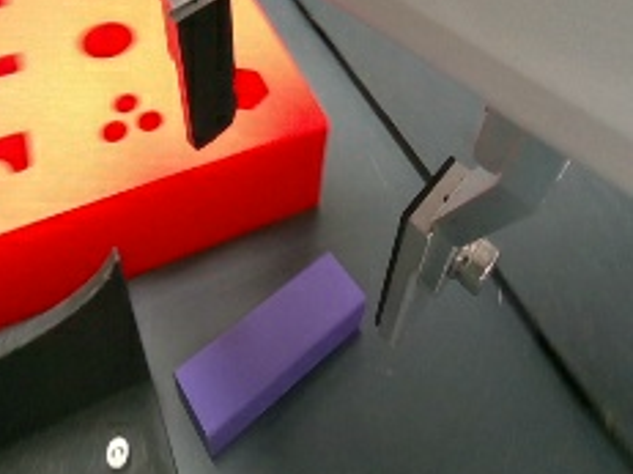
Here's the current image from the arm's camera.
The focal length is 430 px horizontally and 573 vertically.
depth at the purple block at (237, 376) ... 0.20 m
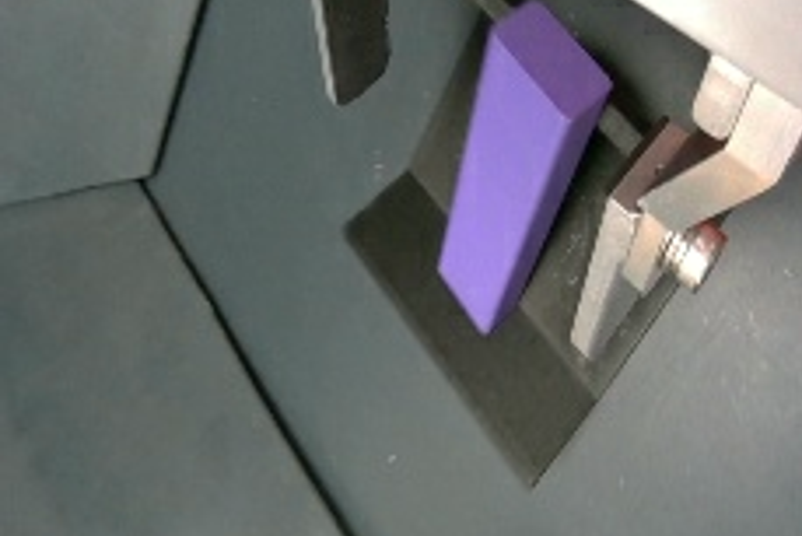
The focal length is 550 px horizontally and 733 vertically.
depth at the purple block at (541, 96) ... 0.15 m
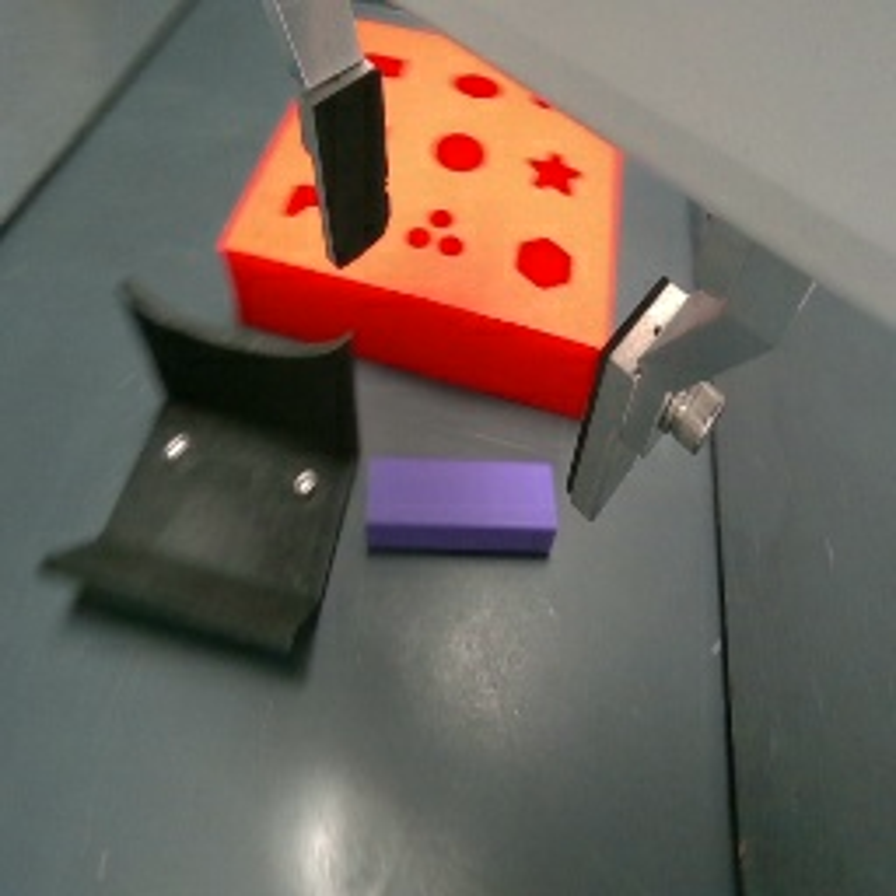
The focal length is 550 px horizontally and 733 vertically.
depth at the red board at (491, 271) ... 0.32 m
